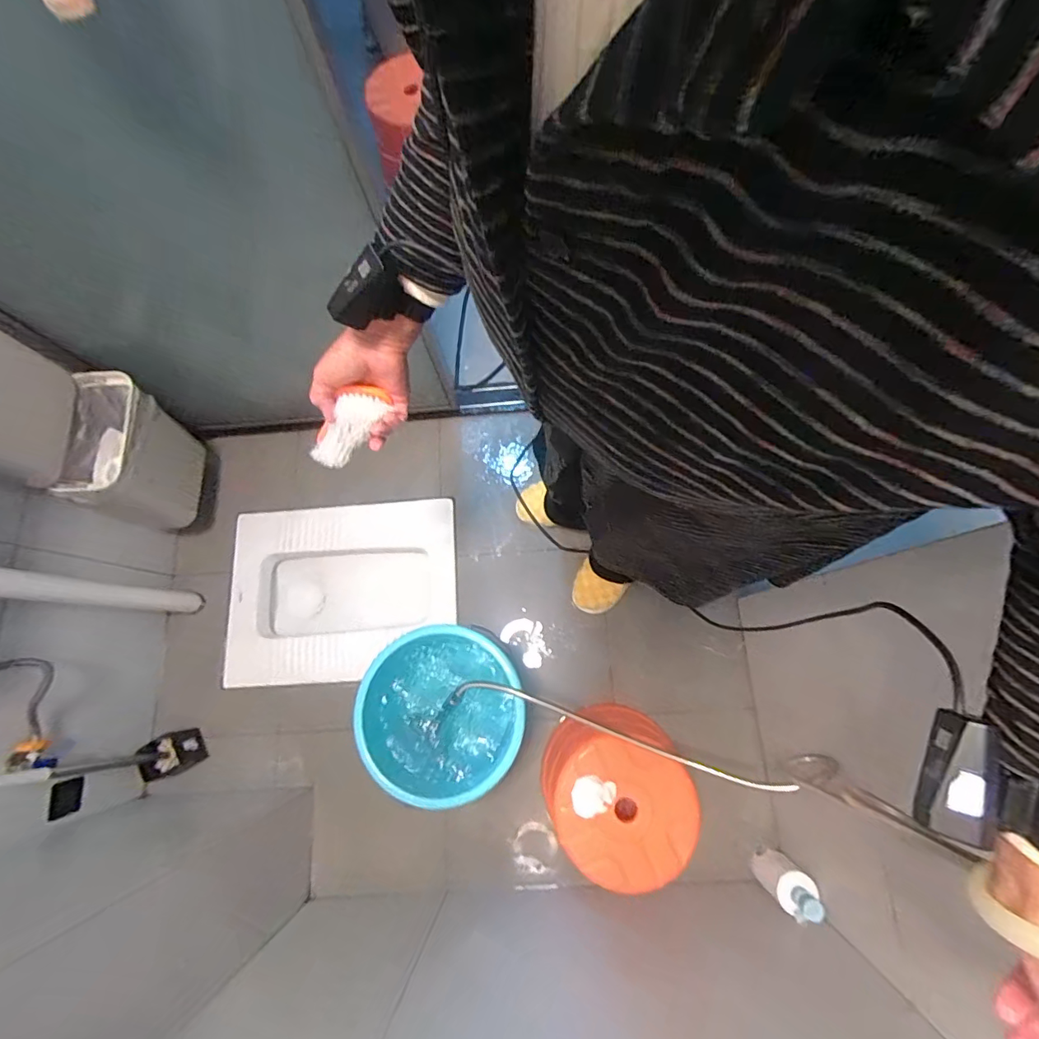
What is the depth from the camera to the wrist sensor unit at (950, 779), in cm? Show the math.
Edges: (953, 710), (953, 840)
Real span parallel to the image plane ≈ 7.6 cm
Span in pixels = 840 - 710 = 130 px
Focal length ≈ 500 px
Distance = focal length × real span / span in pixels = 500 × 7.6 / 130 = 29.2 cm
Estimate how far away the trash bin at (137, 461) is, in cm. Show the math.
Edges: (69, 436), (206, 464)
Real span parallel to the image plane ≈ 30.5 cm
Span in pixels = √((206 - 69)² + (464 - 436)²) = 140 px
Distance = focal length × real span / span in pixels = 500 × 30.5 / 140 = 108.9 cm
